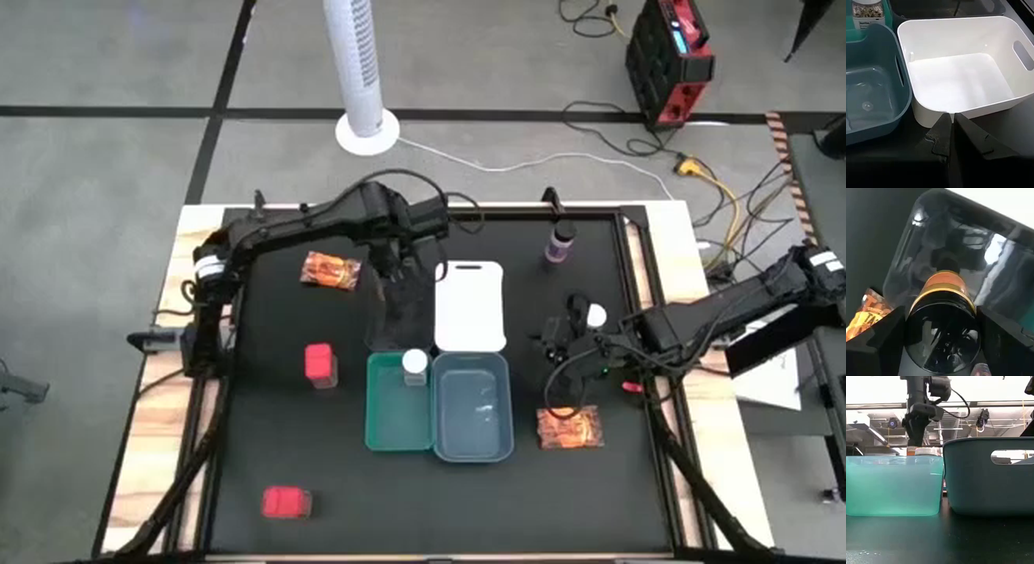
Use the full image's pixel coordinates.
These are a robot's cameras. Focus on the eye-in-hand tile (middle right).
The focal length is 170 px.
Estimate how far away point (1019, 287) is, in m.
0.25
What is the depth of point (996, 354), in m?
0.08
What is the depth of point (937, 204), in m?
0.19
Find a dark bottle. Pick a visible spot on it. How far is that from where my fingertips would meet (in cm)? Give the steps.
Where the fingertips would meet: at (941, 312), depth ≈ 11.0 cm
Dark bottle: at (939, 339), depth ≈ 9.2 cm
Forward = object depth - fingertip depth = 9.2 - 11.0 = -1.8 cm
Right of the fingertips ≈ -0.3 cm
Down from the fingertips ≈ 1.2 cm
Distance = √(forward² + right² + down²) = √((-1.8)² + (-0.3)² + 1.2²) = 2.2 cm
